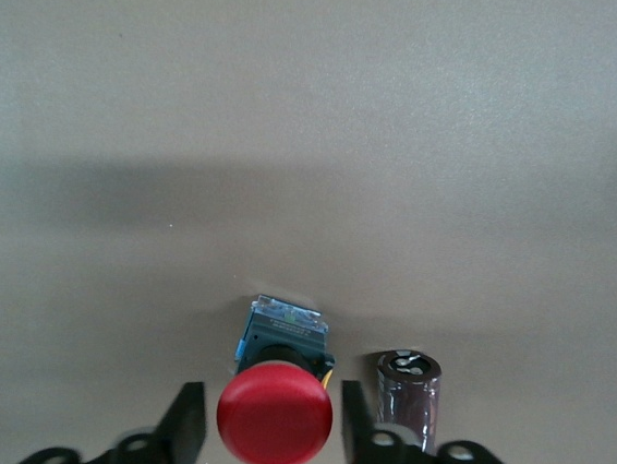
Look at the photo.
viewer distance to the red button = 13.3 centimeters
